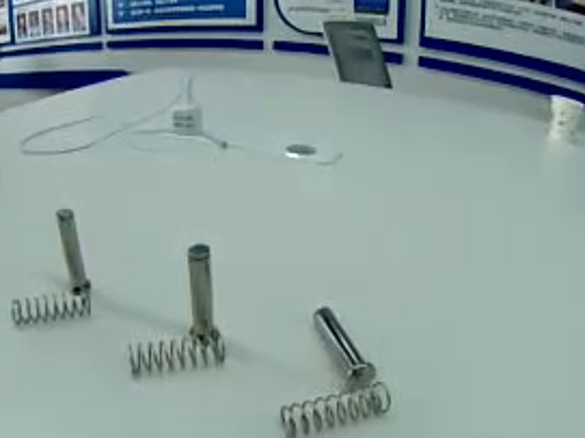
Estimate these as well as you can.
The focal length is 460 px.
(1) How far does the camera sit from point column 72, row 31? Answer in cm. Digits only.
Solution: 284.9
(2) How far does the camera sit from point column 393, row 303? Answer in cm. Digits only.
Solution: 29.1
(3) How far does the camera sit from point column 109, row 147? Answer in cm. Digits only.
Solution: 56.6
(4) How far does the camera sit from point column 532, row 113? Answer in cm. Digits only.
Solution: 192.2
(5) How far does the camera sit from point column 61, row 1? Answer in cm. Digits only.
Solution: 276.6
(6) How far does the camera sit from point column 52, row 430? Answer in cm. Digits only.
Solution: 17.5
